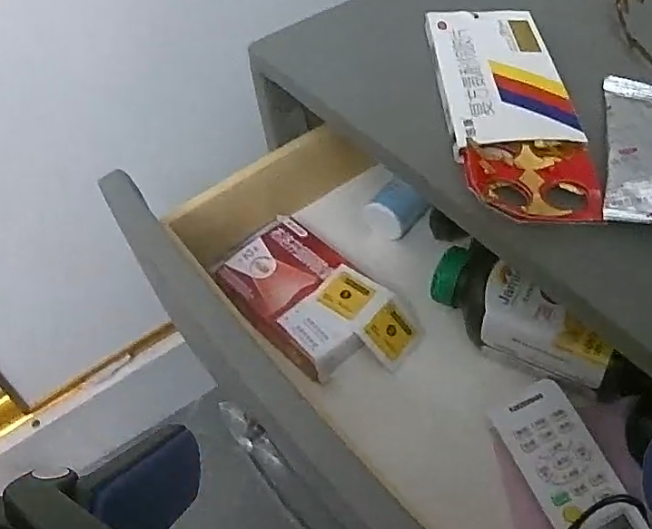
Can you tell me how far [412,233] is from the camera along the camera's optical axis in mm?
502

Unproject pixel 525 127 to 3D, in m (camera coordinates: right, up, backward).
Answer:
(0.105, 0.074, -0.348)

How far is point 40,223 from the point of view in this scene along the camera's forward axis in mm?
607

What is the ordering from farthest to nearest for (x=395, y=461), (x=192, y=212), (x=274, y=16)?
(x=274, y=16) → (x=192, y=212) → (x=395, y=461)

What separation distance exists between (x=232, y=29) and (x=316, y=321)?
1.023ft

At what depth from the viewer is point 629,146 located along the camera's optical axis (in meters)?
0.333

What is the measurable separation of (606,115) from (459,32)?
0.371 feet

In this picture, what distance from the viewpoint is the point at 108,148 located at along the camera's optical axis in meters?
0.602

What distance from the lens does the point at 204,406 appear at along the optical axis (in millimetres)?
842

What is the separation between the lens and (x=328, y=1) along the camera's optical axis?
0.636 meters

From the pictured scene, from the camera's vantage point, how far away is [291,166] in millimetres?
506

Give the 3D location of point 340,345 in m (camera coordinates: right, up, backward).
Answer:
(0.009, -0.051, -0.426)

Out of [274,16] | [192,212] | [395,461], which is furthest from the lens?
[274,16]

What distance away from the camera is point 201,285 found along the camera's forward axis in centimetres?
35.6

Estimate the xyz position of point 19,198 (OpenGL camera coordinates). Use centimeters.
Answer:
(-28.1, 6.0, -57.7)

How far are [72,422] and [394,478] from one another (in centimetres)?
49.6

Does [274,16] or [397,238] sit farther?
[274,16]

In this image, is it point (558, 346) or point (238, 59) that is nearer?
point (558, 346)

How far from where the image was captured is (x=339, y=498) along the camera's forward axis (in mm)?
273

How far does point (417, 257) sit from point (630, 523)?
23.8 cm

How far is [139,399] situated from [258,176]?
412 mm

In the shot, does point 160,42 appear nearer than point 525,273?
No

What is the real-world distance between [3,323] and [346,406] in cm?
41.0
